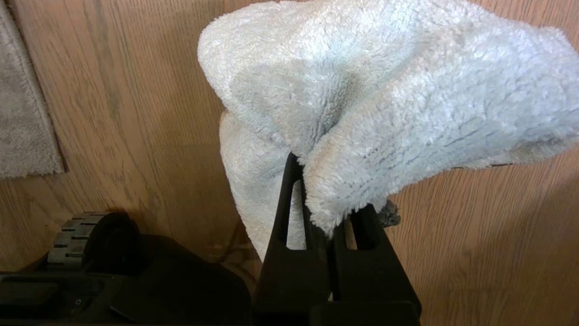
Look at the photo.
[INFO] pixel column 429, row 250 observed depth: 548 millimeters
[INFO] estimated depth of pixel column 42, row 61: 432 millimeters
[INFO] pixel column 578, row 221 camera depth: 498 millimeters
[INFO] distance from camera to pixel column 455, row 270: 560 millimeters
